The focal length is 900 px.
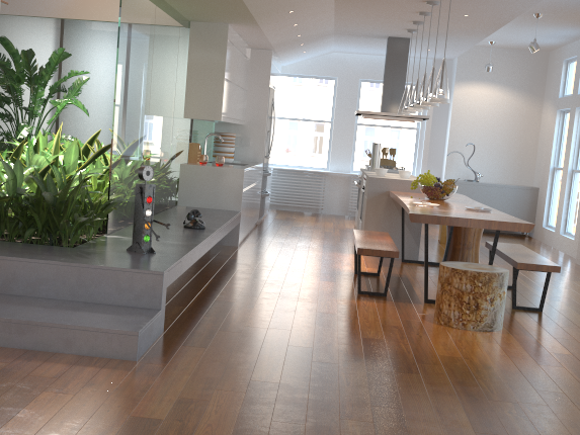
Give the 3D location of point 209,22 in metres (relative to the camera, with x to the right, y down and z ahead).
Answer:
(-0.83, -1.98, 9.19)

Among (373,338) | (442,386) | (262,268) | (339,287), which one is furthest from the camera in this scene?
(262,268)

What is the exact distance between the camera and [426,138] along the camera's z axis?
46.4 feet

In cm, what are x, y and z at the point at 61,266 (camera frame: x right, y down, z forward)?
(-131, 28, 506)

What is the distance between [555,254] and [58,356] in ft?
26.9

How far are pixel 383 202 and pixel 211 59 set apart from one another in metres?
2.32

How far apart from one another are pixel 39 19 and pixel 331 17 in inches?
127

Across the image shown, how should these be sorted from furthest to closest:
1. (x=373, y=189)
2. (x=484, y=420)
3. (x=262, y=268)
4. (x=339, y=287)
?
(x=373, y=189) → (x=262, y=268) → (x=339, y=287) → (x=484, y=420)

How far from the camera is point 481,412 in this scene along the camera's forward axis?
4167mm

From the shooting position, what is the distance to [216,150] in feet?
36.2

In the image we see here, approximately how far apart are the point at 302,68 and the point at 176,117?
18.5 ft

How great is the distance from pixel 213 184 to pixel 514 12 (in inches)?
134

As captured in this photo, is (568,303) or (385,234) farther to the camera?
(385,234)

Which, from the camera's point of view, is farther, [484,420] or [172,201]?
[172,201]

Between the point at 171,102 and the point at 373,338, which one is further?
the point at 171,102

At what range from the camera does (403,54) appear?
11529 mm

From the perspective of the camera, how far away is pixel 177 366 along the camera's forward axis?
4.45 meters

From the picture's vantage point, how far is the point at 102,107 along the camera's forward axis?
9.98 meters

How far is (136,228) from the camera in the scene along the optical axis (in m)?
5.70

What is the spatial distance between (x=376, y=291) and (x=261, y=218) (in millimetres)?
5024

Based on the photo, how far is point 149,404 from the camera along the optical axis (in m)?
3.80

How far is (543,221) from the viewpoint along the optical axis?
1285cm

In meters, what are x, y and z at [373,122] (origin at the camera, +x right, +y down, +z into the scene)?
(1.30, -1.49, 14.40)
